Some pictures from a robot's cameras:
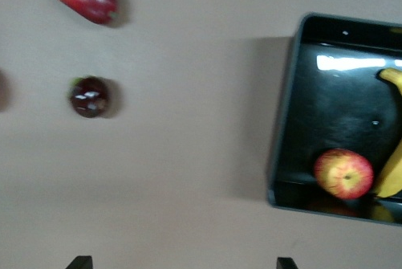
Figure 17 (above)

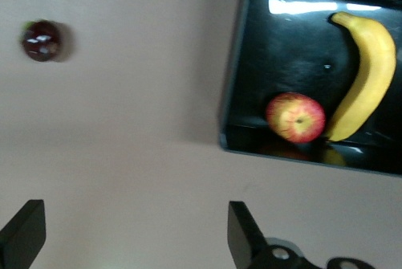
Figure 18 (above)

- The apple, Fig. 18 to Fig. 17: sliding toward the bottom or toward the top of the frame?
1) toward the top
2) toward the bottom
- 2)
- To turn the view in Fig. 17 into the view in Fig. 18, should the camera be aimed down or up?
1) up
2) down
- 2)
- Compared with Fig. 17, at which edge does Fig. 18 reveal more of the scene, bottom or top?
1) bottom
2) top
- 1)
